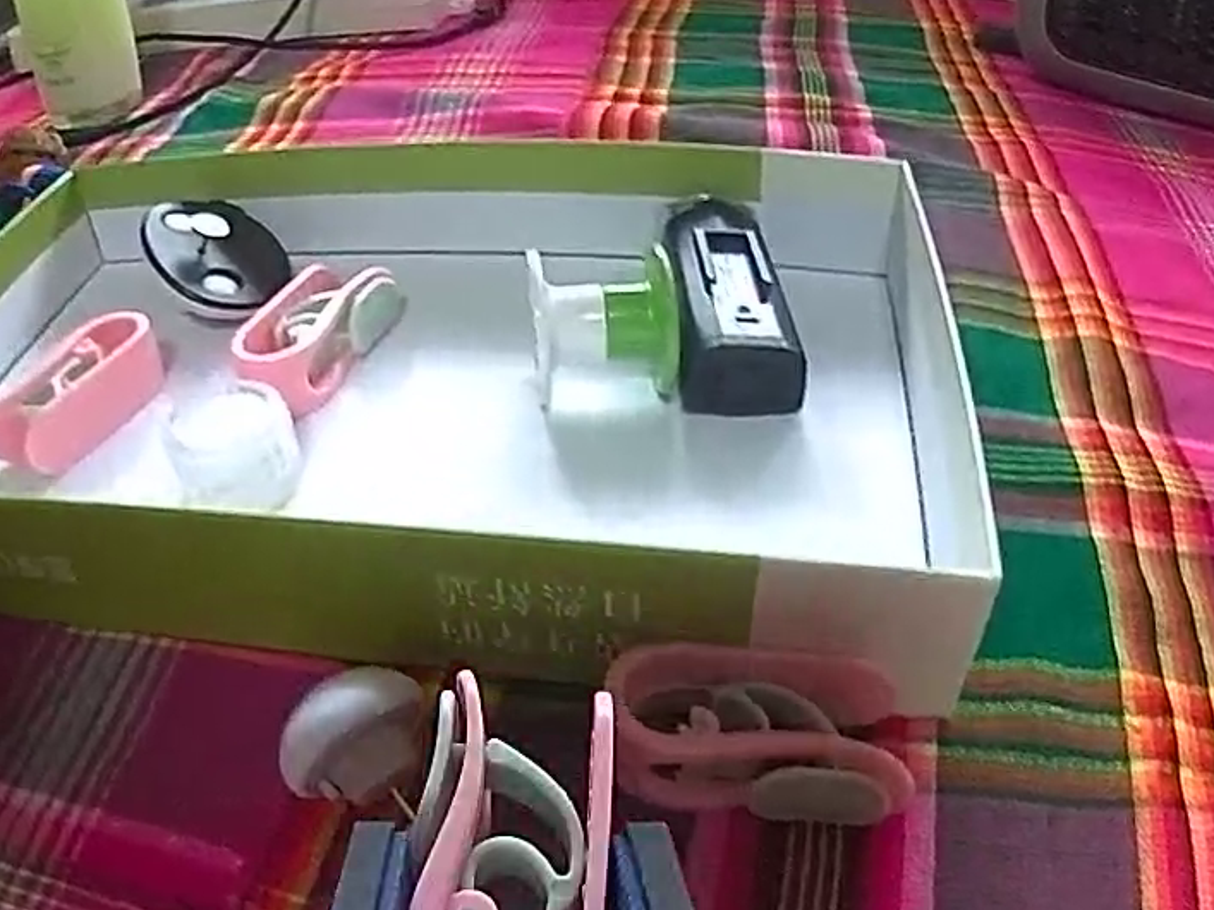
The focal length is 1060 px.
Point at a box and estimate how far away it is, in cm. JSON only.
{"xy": [634, 552], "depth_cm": 15.4}
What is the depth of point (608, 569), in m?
0.158
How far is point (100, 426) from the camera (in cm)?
24.1
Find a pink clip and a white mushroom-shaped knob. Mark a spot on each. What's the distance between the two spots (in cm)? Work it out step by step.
Pink clip: pixel (98, 373), depth ≈ 23.5 cm
White mushroom-shaped knob: pixel (356, 723), depth ≈ 15.7 cm
Offset across the image ≈ 10.3 cm
Depth offset = 23.5 - 15.7 = 7.8 cm
Distance = √(offset across the image² + depth offset²) = √(10.3² + 7.8²) = 12.9 cm
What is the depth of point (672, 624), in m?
0.163
